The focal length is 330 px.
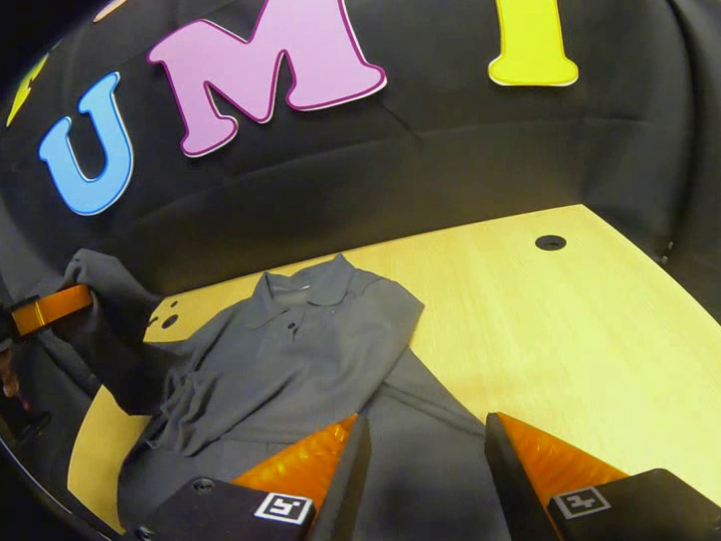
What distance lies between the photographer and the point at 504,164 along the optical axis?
1.606 ft

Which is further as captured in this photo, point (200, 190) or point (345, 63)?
point (200, 190)

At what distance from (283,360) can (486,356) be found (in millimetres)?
275

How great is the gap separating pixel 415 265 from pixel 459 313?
0.164 meters

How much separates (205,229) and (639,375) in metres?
0.743

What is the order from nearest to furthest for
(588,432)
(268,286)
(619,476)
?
(619,476) → (588,432) → (268,286)

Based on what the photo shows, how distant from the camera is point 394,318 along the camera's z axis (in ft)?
1.248

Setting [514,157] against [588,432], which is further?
[514,157]

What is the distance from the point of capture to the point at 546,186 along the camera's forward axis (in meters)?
0.512

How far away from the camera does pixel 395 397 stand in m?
0.304

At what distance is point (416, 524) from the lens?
0.174 metres

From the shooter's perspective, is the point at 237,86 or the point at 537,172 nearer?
the point at 237,86

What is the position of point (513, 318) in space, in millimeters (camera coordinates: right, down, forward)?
(183, 66, 348)

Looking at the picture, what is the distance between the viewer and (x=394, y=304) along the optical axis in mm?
407

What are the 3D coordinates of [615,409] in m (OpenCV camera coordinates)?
(0.220, 0.141, 0.190)

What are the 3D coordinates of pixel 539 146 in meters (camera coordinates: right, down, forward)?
(0.299, -0.252, 0.453)

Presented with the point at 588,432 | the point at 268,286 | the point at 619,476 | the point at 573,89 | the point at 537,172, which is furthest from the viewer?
the point at 268,286

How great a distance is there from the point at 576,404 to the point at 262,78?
0.609 m

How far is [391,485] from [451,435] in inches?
3.07

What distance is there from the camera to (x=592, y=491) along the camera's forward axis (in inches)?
1.91

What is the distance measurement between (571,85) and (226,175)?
24.17 inches

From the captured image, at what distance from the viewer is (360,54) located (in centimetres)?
36.2

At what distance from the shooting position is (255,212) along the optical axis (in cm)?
57.8
